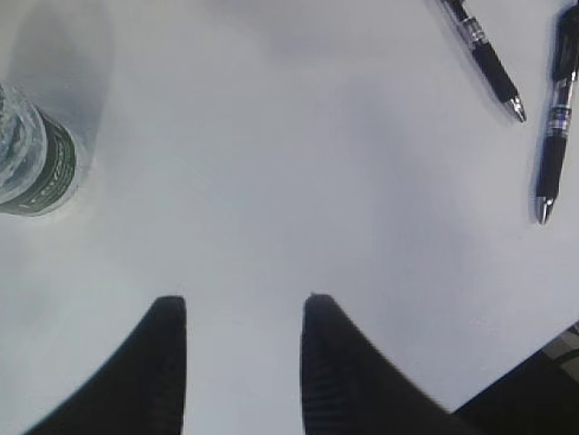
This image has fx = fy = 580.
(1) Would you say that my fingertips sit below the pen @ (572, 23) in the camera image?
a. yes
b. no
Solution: a
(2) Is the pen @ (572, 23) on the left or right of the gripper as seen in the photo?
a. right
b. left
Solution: a
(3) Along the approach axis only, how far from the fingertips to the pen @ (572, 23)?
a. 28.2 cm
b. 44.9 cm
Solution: a
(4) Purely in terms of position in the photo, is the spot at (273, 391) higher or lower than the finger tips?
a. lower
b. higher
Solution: a
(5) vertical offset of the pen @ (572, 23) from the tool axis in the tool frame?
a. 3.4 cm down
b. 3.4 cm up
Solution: b
